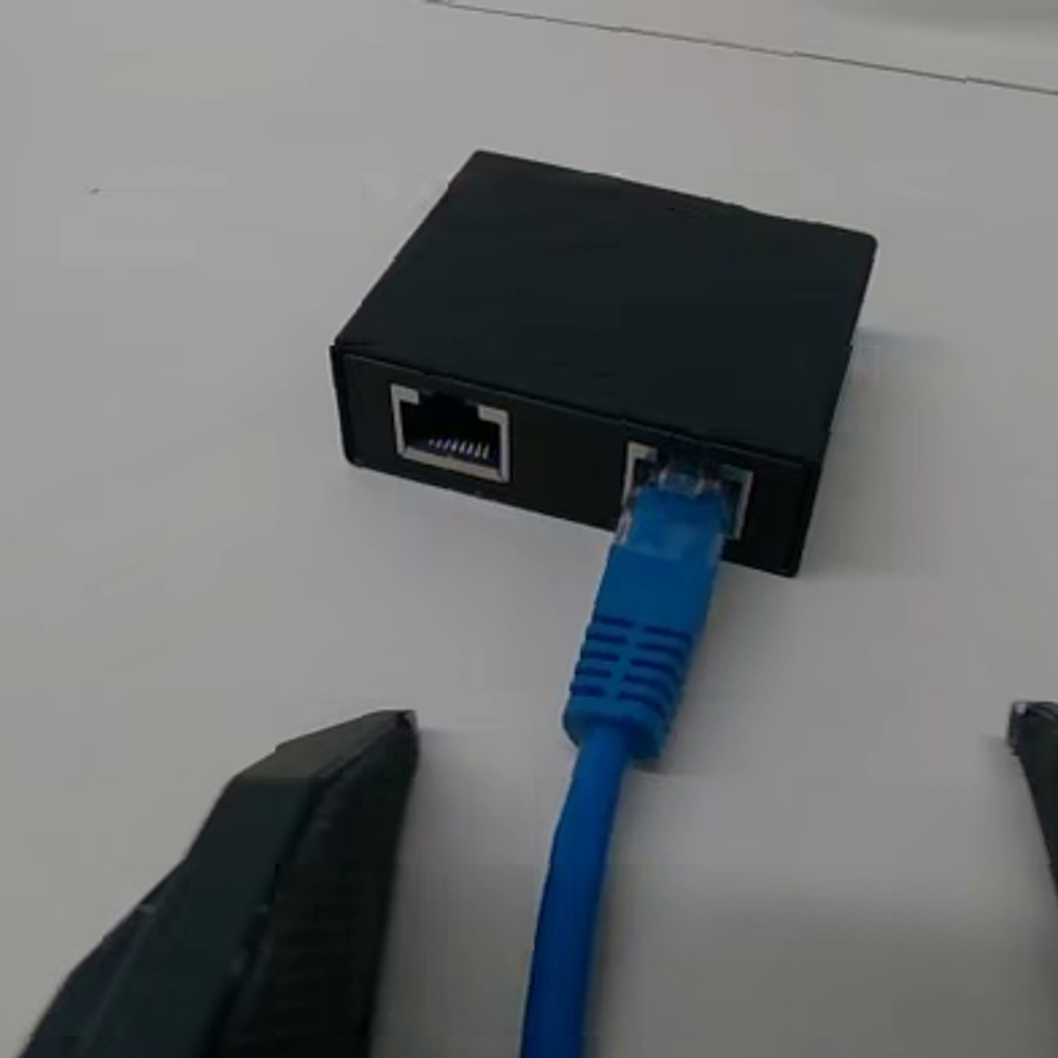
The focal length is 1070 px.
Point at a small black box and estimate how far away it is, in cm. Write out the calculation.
Location: (570, 330)
Opposite edges: (371, 294), (835, 407)
Size in pixels = √((835 - 371)² + (407 - 294)²) = 478 px
Real size ≈ 5.5 cm
Depth = focal length × real size / size in pixels = 1070 × 5.5 / 478 = 12.3 cm
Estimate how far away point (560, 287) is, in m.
0.126
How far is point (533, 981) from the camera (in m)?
0.092
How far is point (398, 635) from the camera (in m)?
0.122
